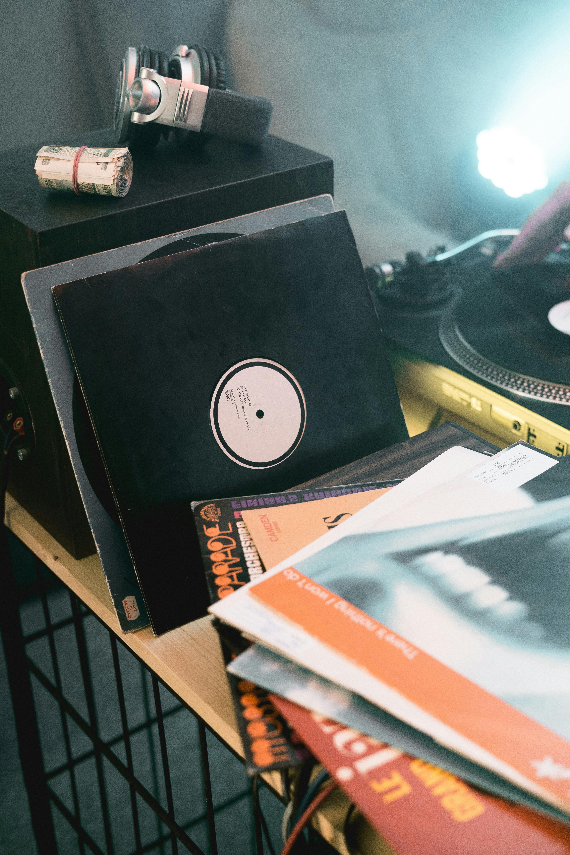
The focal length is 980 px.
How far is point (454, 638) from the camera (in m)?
0.665
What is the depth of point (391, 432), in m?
0.945
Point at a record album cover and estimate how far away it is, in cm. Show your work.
Pixel: (73, 390)
Opposite edges: (120, 626), (161, 236)
Size in pixels = √((161 − 120)² + (626 − 236)²) = 392 px
Physical size ≈ 33.6 cm
Distance from the camera = focal length × physical size / size in pixels = 980 × 33.6 / 392 = 84.0 cm
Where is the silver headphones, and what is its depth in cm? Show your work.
Pixel: (183, 101)
Opposite edges: (118, 87), (270, 116)
Size in pixels = √((270 − 118)² + (116 − 87)²) = 155 px
Physical size ≈ 14.6 cm
Distance from the camera = focal length × physical size / size in pixels = 980 × 14.6 / 155 = 92.3 cm
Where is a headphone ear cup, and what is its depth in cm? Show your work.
Pixel: (151, 129)
Opposite edges: (142, 150), (154, 48)
Size in pixels = √((154 − 142)² + (150 − 48)²) = 103 px
Physical size ≈ 9.9 cm
Distance from the camera = focal length × physical size / size in pixels = 980 × 9.9 / 103 = 94.2 cm
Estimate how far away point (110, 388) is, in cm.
81.2
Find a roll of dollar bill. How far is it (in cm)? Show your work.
Pixel: (88, 169)
Opposite edges: (36, 165), (132, 173)
Size in pixels = √((132 − 36)² + (173 − 165)²) = 96 px
Physical size ≈ 8.4 cm
Distance from the camera = focal length × physical size / size in pixels = 980 × 8.4 / 96 = 85.8 cm
